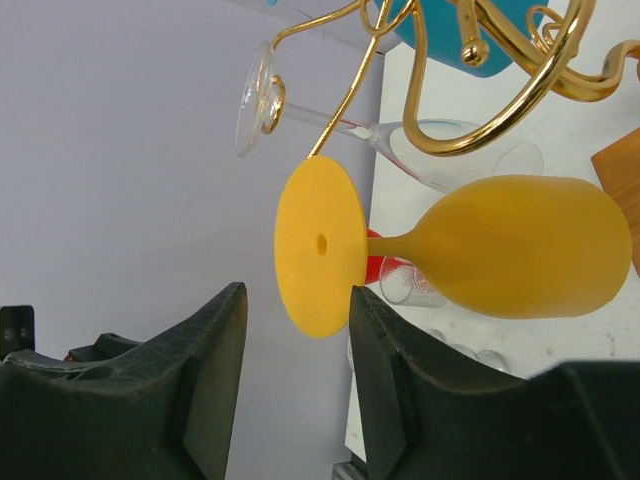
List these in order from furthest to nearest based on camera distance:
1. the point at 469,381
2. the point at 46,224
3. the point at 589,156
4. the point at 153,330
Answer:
the point at 153,330 > the point at 46,224 > the point at 589,156 > the point at 469,381

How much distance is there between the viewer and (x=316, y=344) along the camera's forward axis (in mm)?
744

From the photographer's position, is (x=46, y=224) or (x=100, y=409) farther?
(x=46, y=224)

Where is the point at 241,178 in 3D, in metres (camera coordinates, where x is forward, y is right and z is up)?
(0.690, -0.126, 0.098)

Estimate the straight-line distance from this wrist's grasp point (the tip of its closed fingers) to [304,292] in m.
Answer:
0.041

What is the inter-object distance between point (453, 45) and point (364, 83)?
1.701ft

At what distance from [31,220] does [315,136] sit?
1.469 ft

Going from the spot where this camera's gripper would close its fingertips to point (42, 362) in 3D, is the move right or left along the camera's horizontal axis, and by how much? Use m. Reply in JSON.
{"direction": "left", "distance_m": 0.173}

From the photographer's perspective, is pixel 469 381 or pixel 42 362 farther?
pixel 42 362

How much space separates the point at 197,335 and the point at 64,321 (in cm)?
58.6

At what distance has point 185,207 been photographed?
0.651m

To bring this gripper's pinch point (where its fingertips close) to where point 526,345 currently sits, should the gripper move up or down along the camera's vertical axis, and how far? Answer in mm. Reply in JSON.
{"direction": "down", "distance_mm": 93}

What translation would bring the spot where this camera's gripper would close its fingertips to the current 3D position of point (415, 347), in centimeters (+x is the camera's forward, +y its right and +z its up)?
(-5.9, 2.8, -0.4)

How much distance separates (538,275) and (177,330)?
170mm

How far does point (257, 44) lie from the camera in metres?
0.705

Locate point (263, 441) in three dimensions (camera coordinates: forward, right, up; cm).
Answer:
(70.0, -9.2, -32.7)

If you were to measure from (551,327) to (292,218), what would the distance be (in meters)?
0.349

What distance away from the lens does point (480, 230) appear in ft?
0.667

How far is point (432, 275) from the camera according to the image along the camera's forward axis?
21.0 cm

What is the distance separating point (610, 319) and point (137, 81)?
64.9 cm

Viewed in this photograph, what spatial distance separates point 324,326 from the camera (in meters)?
0.172

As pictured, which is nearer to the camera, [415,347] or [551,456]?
[551,456]

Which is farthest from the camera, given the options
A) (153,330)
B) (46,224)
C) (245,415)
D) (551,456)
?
(245,415)

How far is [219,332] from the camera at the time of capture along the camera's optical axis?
0.098m

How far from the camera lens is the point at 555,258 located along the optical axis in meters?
0.205

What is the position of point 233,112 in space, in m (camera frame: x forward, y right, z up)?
(0.686, -0.138, 0.203)

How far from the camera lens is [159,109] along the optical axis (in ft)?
2.085
